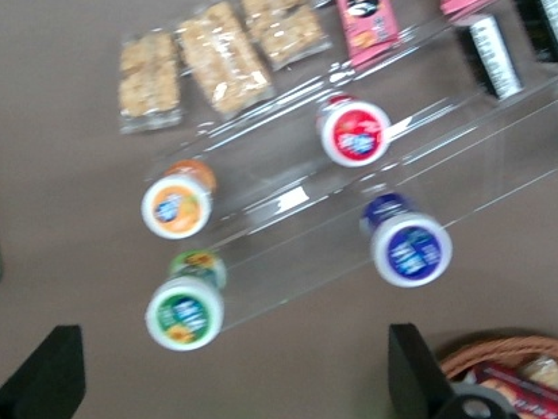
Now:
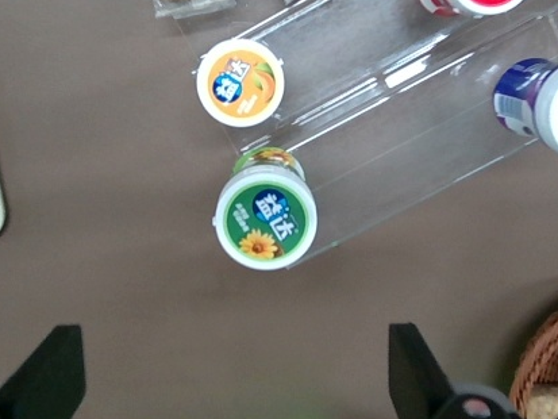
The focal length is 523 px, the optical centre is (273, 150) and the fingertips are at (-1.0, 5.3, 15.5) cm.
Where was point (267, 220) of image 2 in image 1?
[184, 318]
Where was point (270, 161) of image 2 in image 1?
[192, 268]
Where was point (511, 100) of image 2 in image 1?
[370, 225]
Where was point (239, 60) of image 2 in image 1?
[177, 192]
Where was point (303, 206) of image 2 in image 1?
[210, 308]
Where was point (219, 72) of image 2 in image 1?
[161, 200]
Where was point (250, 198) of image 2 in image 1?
[171, 303]
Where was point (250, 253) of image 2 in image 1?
[173, 339]
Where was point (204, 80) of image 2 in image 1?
[149, 204]
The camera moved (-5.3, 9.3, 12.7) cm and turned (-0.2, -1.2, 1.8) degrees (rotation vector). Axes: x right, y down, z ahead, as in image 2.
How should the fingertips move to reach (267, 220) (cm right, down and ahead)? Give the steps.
Same point in image 1: (184, 318)
Lens distortion: small
With the camera's turn undone = (184, 318) rotated by (0.2, 1.2, -1.8) degrees = (201, 318)
Disparity in y = 318 - 220 = 98 px
Pixels from centre = 318 - 150 = 168 px
Depth = (focal length * move down - pixels from centre * move ahead) / disparity = (523 * 9.3 - 168 * 12.7) / 98 = (4863.9 - 2133.6) / 98 = 2730.3 / 98 = 27.9 cm
Right of the camera = (x - centre x) * depth / focal length = (267 - 273) * 27.9 / 523 = -0.3 cm
Down from the camera = (y - centre y) * depth / focal length = (220 - 150) * 27.9 / 523 = 3.7 cm
Offset = (right, down, depth) - fingertips = (-0.3, 3.7, 27.9) - (-1.0, 5.3, 15.5) = (0.7, -1.6, 12.4) cm
Would closing now pinch that exact spot? no
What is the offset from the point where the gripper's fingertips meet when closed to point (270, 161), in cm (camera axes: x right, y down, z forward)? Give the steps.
Same point in image 1: (192, 268)
Lens distortion: small
With the camera's turn undone = (192, 268) rotated by (0.2, 1.2, -1.8) degrees = (207, 268)
Disparity in y = 268 - 161 = 107 px
Pixels from centre = 268 - 150 = 118 px
Depth = (focal length * move down - pixels from centre * move ahead) / disparity = (523 * 9.3 - 118 * 12.7) / 107 = (4863.9 - 1498.6) / 107 = 3365.3 / 107 = 31.5 cm
Right of the camera = (x - centre x) * depth / focal length = (270 - 273) * 31.5 / 523 = -0.2 cm
Down from the camera = (y - centre y) * depth / focal length = (161 - 150) * 31.5 / 523 = 0.7 cm
Offset = (right, down, depth) - fingertips = (-0.2, 0.7, 31.5) - (-1.0, 5.3, 15.5) = (0.8, -4.6, 16.0) cm
Would closing now pinch that exact spot? no
